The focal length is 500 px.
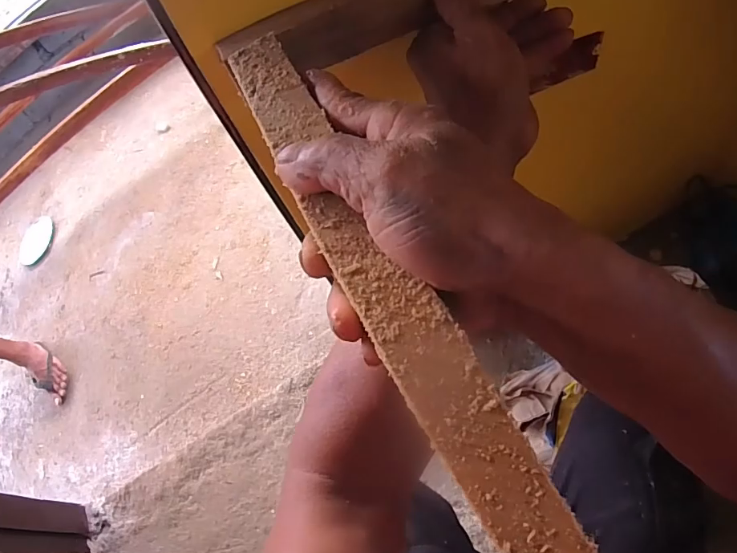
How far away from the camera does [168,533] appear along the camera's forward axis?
2.683 ft

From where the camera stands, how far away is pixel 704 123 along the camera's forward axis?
722 millimetres

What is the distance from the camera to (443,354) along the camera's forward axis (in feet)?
0.53

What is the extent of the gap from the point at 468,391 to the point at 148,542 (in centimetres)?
94.6

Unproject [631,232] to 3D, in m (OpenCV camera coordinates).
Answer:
(0.495, -0.094, 0.843)

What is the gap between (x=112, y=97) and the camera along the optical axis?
1331 mm

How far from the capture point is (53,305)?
1.26 m

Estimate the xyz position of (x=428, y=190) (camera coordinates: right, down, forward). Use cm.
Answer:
(1.9, -2.7, 15.5)

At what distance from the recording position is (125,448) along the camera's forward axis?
98.4cm

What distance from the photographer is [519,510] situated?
0.14 meters

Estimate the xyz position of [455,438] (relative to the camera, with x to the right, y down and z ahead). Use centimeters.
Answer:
(2.7, 5.2, 15.2)

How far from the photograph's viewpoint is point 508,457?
146mm

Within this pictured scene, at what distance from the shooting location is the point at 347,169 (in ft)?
0.56
